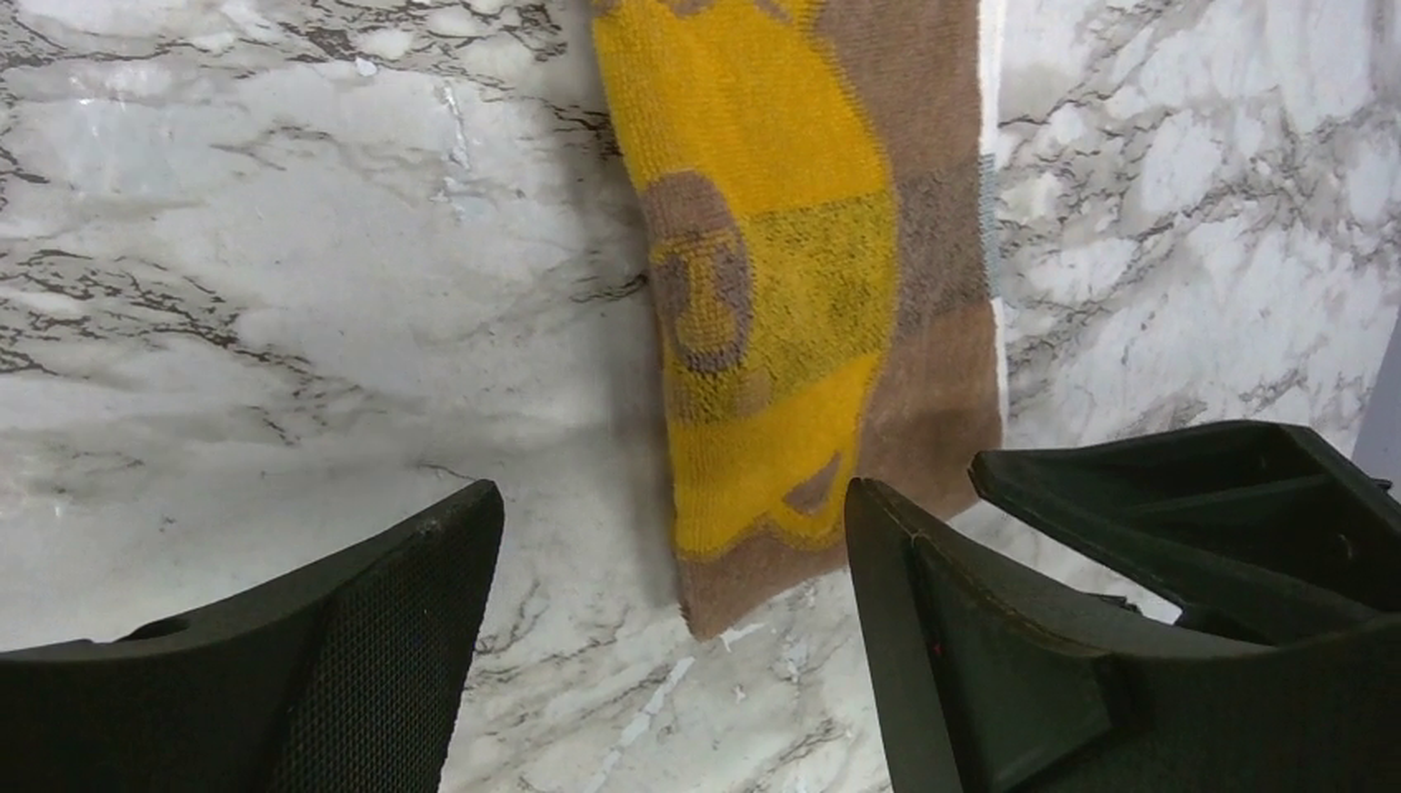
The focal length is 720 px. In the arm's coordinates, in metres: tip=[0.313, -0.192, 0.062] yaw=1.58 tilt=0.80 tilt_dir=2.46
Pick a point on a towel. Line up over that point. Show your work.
Towel: pixel (795, 106)
Spot straight below the gripper: (577, 432)
Offset right in the image ~ 0.054 m
Offset up in the image ~ 0.082 m
Image right, in the arm's axes = (cos(yaw), sin(yaw)) = (cos(1.58), sin(1.58)) = (-0.009, 1.000)
Image up, in the arm's axes = (-sin(yaw), cos(yaw)) = (-1.000, -0.009)
Move = offset right * image right + offset up * image up = 0.054 * (-0.009, 1.000) + 0.082 * (-1.000, -0.009) = (-0.082, 0.053) m
Target = tip + move = (0.313, -0.192) + (-0.082, 0.053) = (0.231, -0.139) m
Distance to move = sqrt((-0.082)**2 + 0.053**2) = 0.098 m
Lined up already (within 0.02 m)? 0.098 >= 0.02, so no
